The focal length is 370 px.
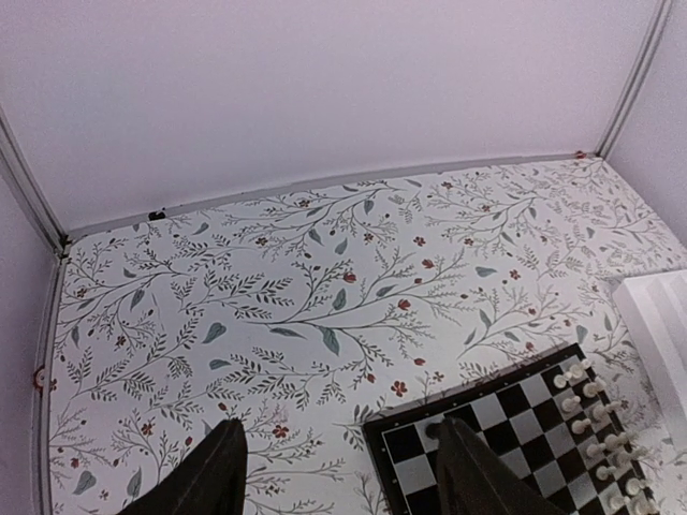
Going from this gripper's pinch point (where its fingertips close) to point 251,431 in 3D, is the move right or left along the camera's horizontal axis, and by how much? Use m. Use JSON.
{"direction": "left", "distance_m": 0.086}

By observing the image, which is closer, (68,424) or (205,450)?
(205,450)

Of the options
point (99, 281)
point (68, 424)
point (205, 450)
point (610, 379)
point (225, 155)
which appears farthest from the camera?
point (225, 155)

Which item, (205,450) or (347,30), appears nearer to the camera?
(205,450)

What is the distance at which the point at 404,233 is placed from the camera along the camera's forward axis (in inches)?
19.79

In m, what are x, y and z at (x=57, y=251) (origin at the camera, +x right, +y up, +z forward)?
(-0.445, 0.002, 0.457)

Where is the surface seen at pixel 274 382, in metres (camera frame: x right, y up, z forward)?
(-0.068, -0.133, 0.355)

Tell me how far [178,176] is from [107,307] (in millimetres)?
214

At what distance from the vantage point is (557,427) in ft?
1.02

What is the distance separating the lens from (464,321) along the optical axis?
0.41 meters

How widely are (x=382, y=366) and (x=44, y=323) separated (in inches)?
17.50

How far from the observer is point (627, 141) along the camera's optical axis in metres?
0.68

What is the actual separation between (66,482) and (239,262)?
0.34m

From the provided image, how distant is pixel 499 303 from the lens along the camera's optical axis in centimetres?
43.4

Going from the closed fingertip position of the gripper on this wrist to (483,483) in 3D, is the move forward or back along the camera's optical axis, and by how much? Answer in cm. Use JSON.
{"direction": "back", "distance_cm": 3.3}

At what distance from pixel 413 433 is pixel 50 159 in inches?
22.34

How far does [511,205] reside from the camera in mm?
563

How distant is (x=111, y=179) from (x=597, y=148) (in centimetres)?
104.8

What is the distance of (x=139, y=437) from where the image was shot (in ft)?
0.98

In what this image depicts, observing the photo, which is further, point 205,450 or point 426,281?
point 426,281

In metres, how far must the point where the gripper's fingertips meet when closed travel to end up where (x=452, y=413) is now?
0.28

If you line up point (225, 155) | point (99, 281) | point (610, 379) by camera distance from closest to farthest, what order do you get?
1. point (610, 379)
2. point (99, 281)
3. point (225, 155)

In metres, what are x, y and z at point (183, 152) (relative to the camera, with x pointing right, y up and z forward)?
(-0.221, 0.140, 0.469)

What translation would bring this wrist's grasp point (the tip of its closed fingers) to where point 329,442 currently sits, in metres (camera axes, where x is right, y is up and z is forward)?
(-0.011, -0.129, 0.224)

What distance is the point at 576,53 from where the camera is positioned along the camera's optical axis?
52.3cm

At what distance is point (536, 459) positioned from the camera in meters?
0.29

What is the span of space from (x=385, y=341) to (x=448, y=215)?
0.24 meters
